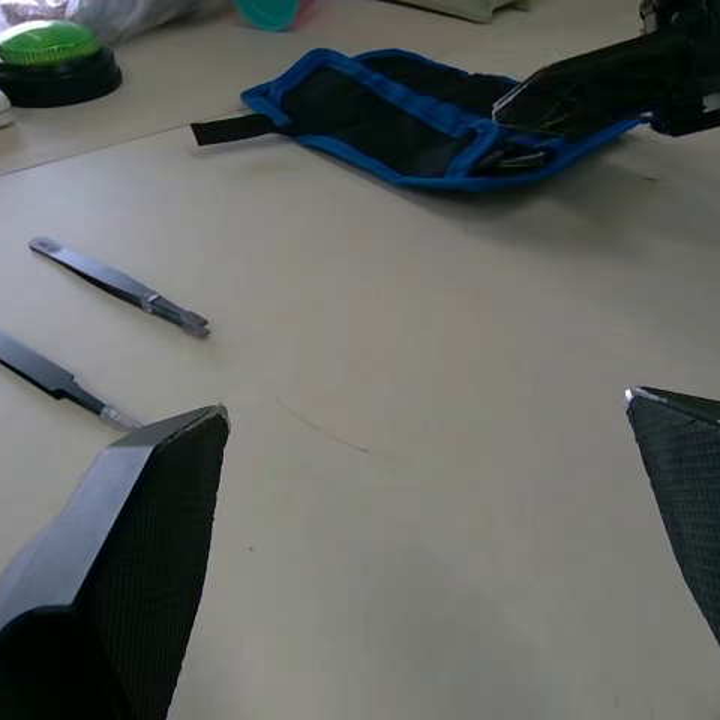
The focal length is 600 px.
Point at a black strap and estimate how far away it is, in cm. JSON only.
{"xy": [249, 126], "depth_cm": 35.2}
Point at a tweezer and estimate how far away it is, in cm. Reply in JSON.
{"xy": [107, 278], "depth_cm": 25.0}
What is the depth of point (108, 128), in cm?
37.0
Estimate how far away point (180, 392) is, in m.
0.206
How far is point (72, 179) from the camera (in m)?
0.319
